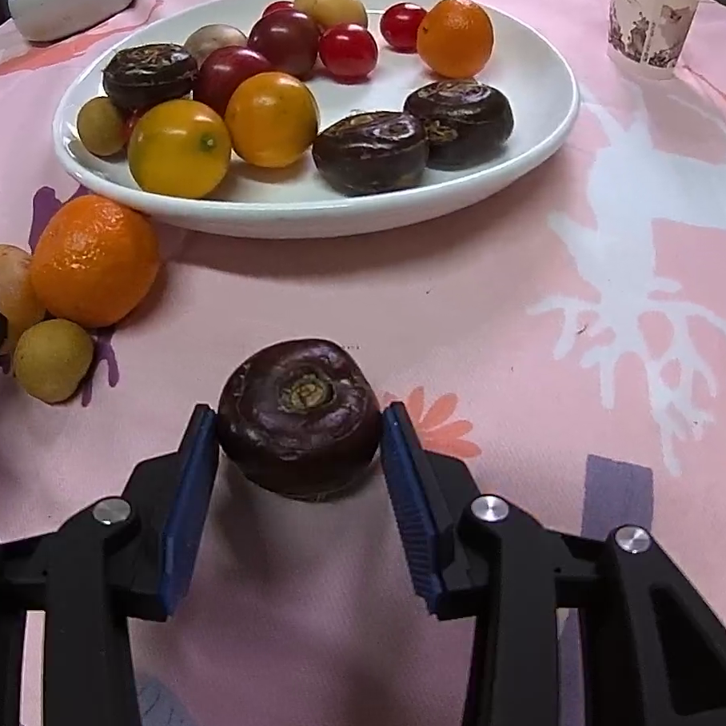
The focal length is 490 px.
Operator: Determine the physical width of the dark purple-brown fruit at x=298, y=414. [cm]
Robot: 3.8 cm
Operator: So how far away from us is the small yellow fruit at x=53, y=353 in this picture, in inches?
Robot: 5.5 in
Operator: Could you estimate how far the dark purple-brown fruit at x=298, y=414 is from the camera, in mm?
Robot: 113 mm
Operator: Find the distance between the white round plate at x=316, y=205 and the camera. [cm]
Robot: 13.8 cm
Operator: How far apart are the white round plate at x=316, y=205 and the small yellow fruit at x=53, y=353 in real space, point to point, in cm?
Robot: 9.3 cm
